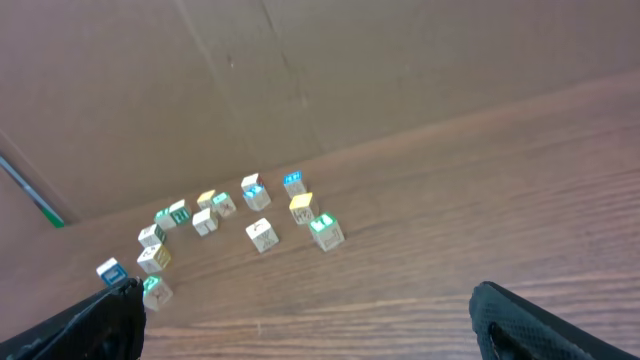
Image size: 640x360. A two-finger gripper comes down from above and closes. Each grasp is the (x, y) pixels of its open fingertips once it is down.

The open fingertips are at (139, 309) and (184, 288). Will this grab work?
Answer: Yes

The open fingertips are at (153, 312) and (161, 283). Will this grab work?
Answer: Yes

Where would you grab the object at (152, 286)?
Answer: [[143, 304], [181, 286]]

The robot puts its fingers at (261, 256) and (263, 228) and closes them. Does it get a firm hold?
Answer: Yes

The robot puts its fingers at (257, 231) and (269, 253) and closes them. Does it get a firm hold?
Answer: Yes

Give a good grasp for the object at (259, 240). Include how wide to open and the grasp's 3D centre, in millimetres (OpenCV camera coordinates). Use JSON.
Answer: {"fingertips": [[249, 250], [281, 230]], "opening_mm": 52, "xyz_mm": [-71, 85, 450]}

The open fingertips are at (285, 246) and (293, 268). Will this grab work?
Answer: No

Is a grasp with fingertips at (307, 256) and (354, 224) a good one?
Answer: Yes

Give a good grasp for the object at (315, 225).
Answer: [[312, 255], [343, 221]]

